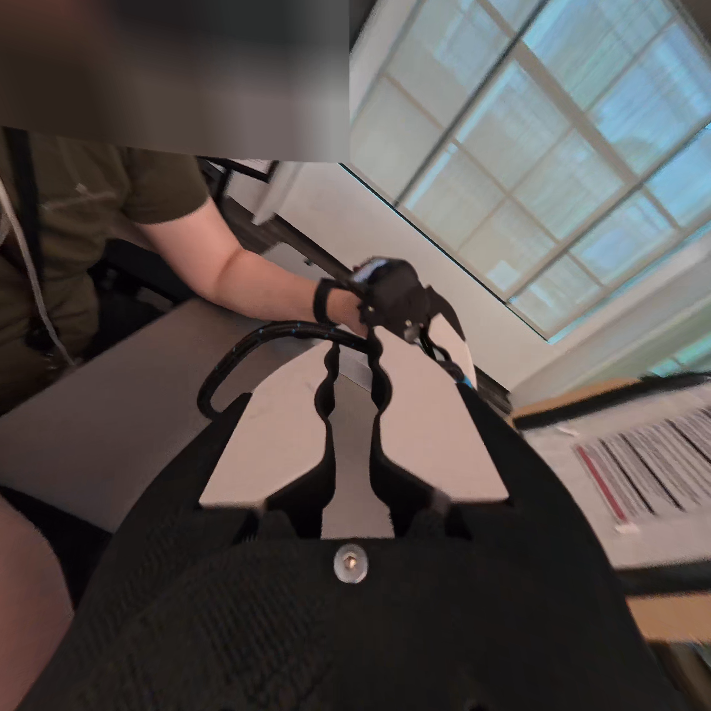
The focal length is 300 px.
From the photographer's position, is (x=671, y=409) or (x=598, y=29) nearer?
(x=671, y=409)

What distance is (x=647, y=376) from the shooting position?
2960mm

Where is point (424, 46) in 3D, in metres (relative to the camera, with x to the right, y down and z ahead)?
(0.514, -2.314, 2.231)

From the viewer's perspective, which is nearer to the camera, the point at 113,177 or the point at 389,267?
the point at 389,267

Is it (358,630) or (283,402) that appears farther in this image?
(283,402)

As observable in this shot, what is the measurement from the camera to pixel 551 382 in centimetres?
325.6

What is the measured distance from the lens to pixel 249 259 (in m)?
0.464

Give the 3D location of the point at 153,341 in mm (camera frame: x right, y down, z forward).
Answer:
(-263, -18, 388)

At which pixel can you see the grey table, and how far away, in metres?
(115,404), 0.313 metres

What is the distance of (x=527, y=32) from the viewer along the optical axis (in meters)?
2.127

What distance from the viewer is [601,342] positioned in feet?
9.966

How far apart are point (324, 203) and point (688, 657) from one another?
416.4cm

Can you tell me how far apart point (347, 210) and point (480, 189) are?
1200 millimetres

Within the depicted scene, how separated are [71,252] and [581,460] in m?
0.707

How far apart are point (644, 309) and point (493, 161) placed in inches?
79.61

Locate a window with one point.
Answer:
[538,154]

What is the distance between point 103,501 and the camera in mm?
257

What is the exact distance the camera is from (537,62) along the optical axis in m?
2.203

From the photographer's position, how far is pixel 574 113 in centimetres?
232.7
